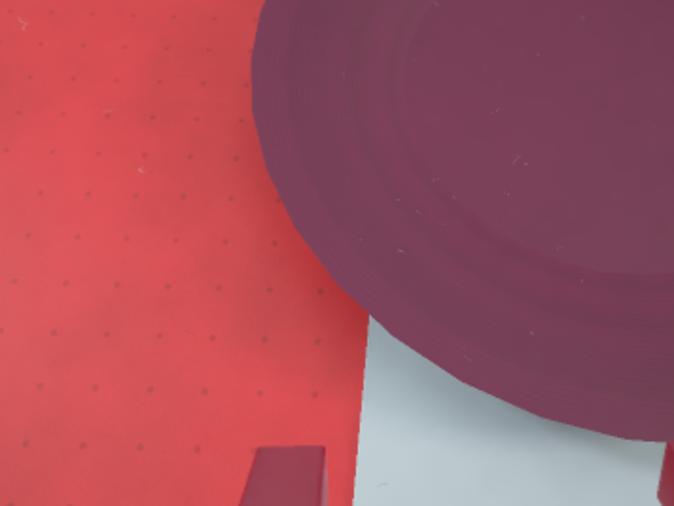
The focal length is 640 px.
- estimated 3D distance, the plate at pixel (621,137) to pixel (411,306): 10.8 cm
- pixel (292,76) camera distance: 22.6 cm
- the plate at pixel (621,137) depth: 22.9 cm
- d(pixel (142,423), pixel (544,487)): 11.9 cm
